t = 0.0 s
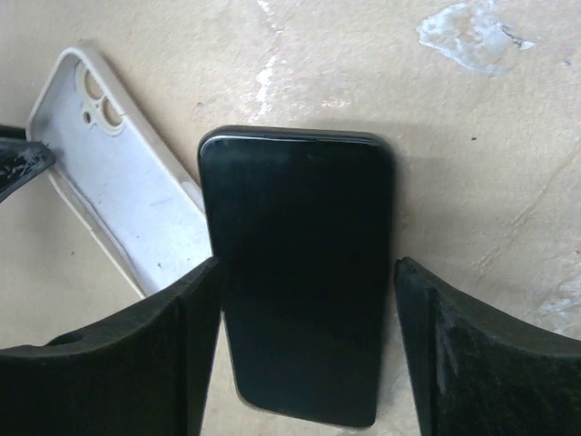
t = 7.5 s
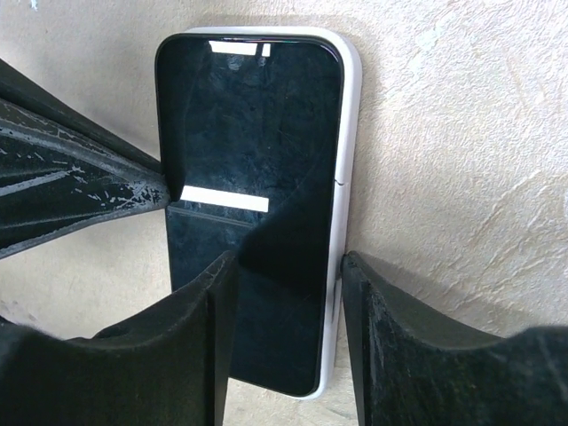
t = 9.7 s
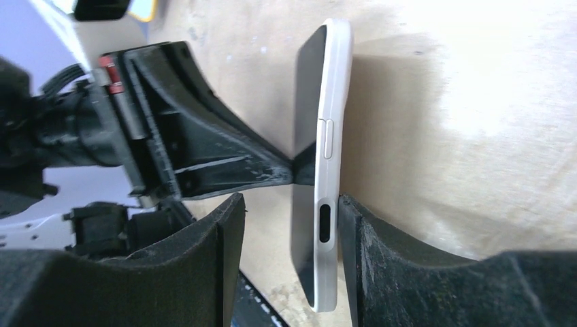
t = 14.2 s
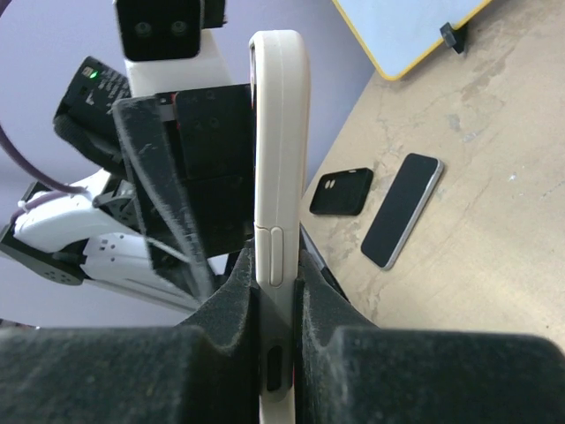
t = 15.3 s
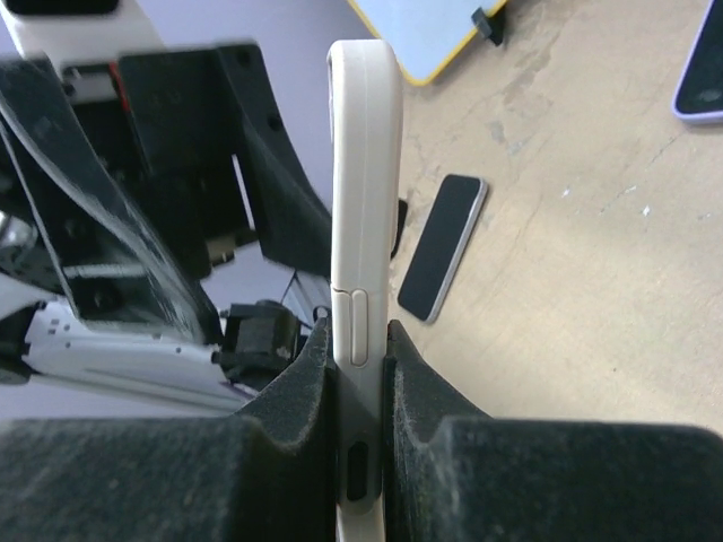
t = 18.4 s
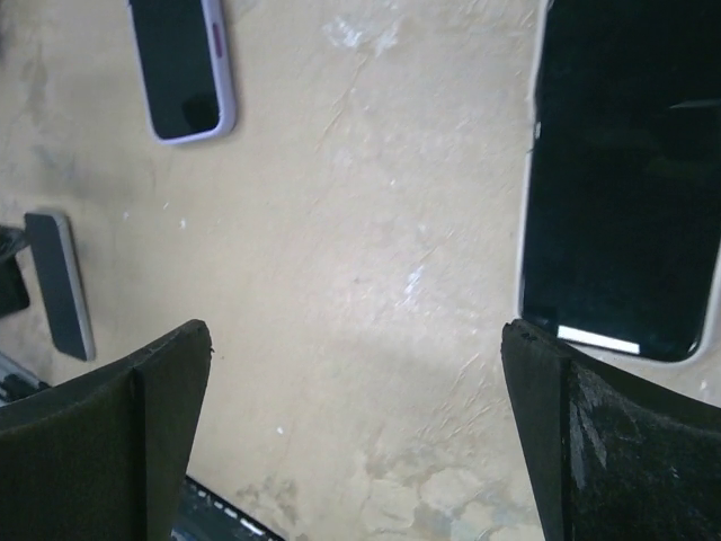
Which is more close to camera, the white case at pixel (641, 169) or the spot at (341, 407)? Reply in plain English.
the white case at pixel (641, 169)
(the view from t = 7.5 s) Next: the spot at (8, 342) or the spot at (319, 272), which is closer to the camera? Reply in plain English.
Going with the spot at (8, 342).
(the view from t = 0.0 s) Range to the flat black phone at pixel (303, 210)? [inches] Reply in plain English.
5.3 inches or so.
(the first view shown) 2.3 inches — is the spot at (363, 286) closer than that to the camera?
No
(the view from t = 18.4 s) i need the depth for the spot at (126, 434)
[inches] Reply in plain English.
The depth is 3.8 inches.
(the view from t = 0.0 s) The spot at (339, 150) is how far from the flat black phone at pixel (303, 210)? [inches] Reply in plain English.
Just about 0.9 inches.
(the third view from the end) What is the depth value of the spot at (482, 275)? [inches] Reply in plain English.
I'd estimate 13.7 inches.
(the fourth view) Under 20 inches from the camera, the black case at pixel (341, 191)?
No
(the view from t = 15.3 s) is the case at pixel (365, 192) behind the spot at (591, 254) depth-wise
No
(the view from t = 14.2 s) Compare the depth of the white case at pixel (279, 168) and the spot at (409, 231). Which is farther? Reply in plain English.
The spot at (409, 231) is deeper.
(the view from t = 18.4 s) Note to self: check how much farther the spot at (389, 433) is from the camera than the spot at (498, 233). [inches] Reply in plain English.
by 2.4 inches
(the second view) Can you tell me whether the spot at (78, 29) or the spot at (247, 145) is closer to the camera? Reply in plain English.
The spot at (247, 145), I think.
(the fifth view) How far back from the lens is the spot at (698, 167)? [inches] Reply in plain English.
Approximately 11.3 inches.
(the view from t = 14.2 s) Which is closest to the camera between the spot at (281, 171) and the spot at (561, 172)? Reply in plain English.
The spot at (281, 171) is nearer.
